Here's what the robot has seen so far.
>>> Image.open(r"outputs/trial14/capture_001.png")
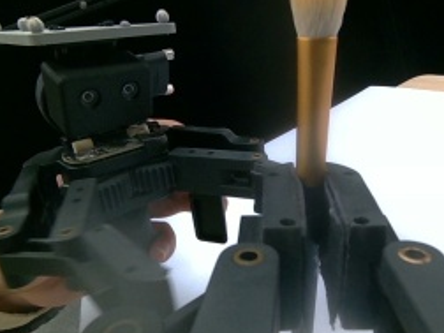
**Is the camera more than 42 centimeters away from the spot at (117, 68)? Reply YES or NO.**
NO

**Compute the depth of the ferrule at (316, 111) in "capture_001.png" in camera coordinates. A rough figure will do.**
8 centimeters or so.

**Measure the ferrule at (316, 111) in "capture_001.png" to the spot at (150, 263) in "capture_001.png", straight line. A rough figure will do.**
That's roughly 6 centimeters.

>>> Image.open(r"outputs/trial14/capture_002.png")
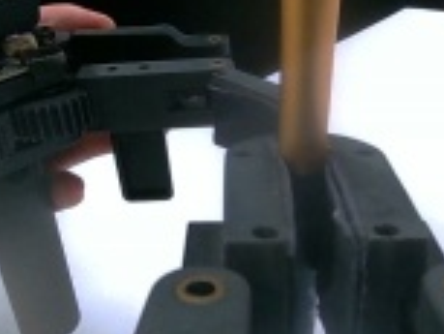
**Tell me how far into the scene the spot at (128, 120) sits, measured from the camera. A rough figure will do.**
Its depth is about 19 centimeters.

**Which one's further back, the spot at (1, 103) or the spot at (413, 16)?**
The spot at (413, 16) is the more distant one.

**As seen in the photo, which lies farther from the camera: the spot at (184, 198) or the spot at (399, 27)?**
It's the spot at (399, 27).

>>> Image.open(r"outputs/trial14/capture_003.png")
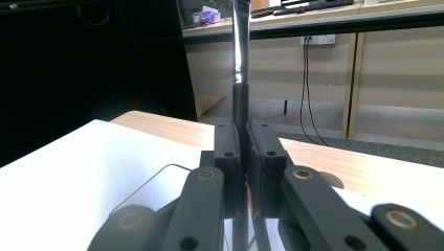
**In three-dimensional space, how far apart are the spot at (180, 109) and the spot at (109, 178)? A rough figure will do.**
Just about 116 centimeters.

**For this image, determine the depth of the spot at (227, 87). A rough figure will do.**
Looks like 167 centimeters.

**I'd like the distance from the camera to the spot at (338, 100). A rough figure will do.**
Its depth is about 130 centimeters.

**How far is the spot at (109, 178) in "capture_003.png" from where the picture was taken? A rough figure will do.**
Its depth is about 35 centimeters.

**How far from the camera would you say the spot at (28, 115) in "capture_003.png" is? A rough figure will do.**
106 centimeters from the camera.

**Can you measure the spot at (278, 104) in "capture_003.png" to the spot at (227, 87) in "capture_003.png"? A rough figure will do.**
55 centimeters

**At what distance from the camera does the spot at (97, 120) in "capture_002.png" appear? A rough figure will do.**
Somewhere near 19 centimeters.

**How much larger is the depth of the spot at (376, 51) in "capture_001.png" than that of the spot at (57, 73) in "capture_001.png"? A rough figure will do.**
Roughly 131 centimeters farther from the camera.

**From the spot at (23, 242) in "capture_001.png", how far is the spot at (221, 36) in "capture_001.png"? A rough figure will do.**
Close to 118 centimeters.

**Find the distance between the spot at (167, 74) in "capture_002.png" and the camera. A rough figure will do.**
I'd estimate 18 centimeters.

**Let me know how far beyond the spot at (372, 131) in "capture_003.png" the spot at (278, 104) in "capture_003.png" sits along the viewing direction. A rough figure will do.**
About 57 centimeters further away.

